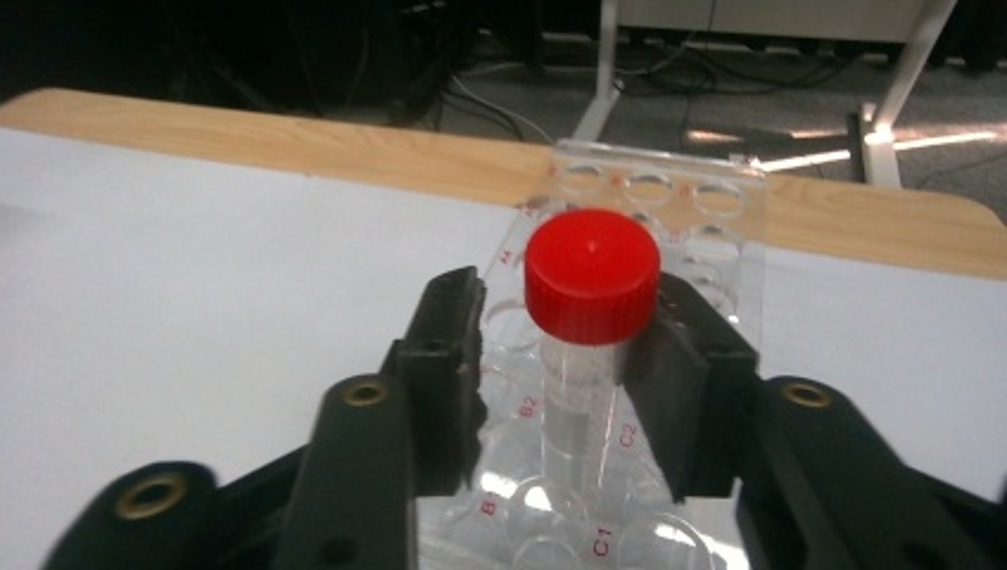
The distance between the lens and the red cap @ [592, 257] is 6.6 cm.
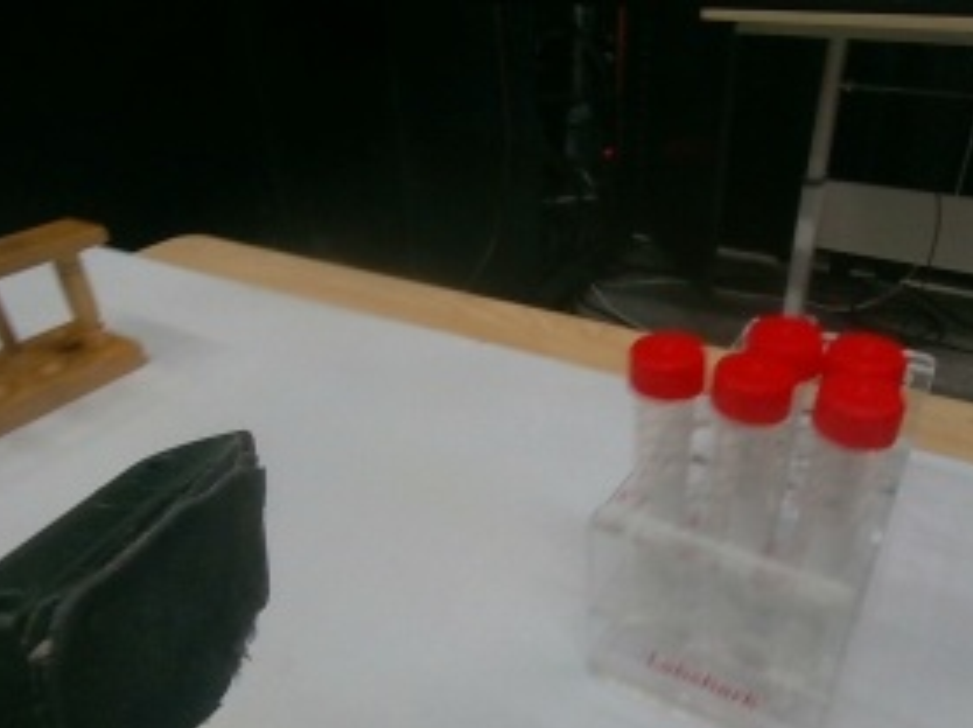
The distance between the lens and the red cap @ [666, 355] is 19.9 cm.
